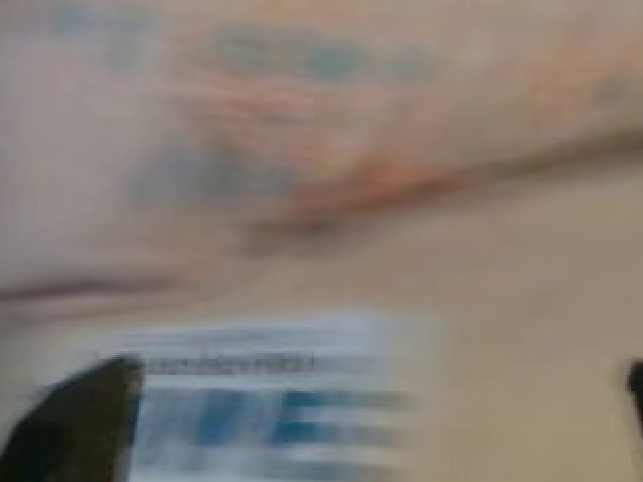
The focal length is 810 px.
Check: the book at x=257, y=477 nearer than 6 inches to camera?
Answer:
no
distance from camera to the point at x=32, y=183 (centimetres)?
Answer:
approx. 35.4 centimetres
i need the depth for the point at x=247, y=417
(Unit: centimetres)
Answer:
approx. 27.2 centimetres
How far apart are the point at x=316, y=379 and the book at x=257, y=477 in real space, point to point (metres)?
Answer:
approx. 0.048 metres
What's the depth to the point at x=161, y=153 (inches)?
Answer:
approx. 14.2 inches
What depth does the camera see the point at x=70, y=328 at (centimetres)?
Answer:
approx. 35.3 centimetres
